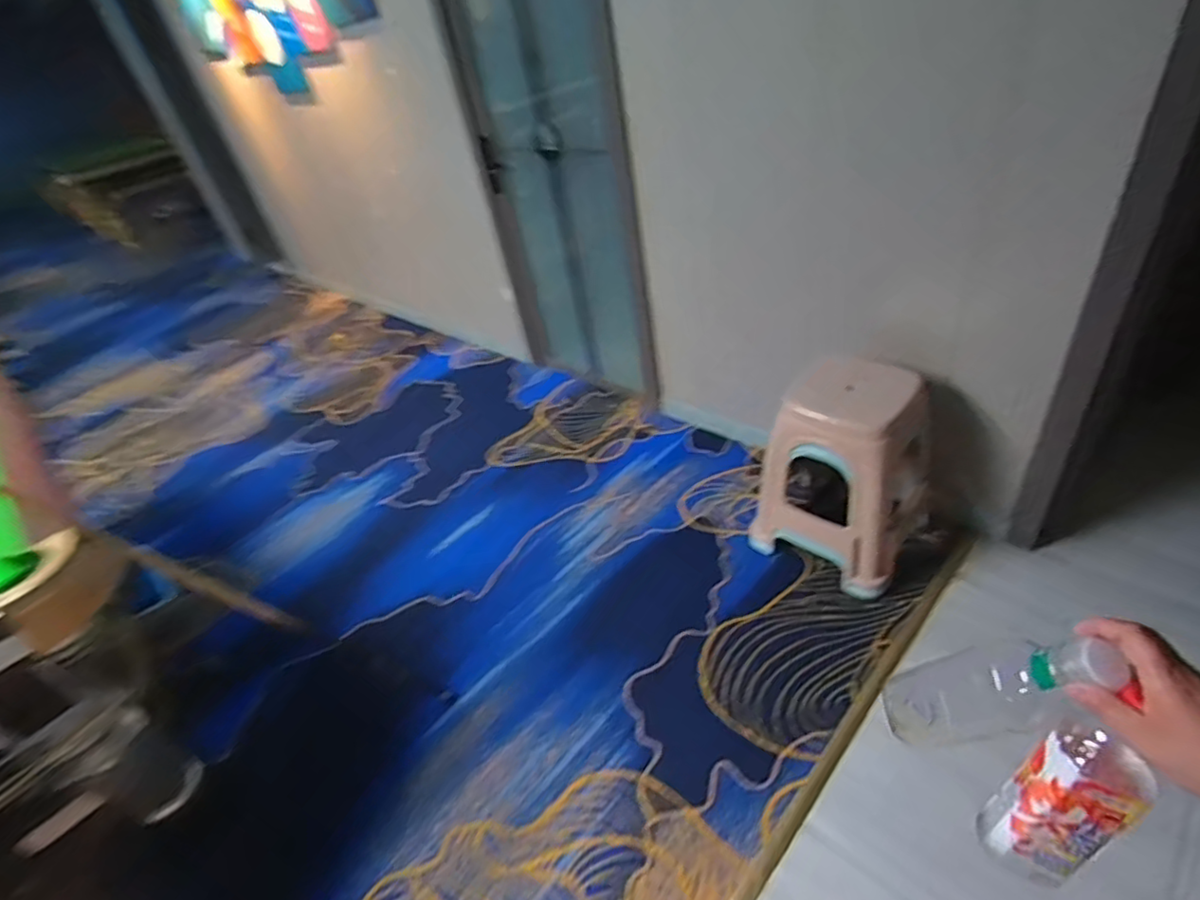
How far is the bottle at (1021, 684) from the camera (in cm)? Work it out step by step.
Opposite edges: (885, 711), (1130, 665)
Actual size ≈ 22.9 cm
Apparent size = √((1130 - 885)² + (711 - 665)²) = 249 px
Focal length ≈ 610 px
Distance from the camera = focal length · actual size / apparent size = 610 · 22.9 / 249 = 56.1 cm
